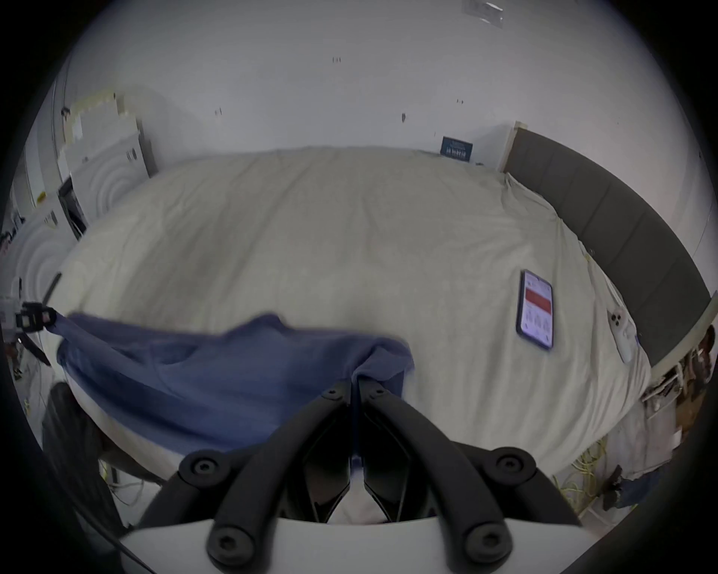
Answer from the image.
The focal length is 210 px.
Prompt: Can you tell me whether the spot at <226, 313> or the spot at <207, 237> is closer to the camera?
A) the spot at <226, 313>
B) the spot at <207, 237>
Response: A

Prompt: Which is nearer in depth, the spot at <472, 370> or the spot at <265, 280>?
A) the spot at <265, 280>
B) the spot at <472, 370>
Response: B

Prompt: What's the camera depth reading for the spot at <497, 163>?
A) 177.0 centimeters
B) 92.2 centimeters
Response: B

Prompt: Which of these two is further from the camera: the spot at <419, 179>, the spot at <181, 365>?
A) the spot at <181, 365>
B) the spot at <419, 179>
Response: B

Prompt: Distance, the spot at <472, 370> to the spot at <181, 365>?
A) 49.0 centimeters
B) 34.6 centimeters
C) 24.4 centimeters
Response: B

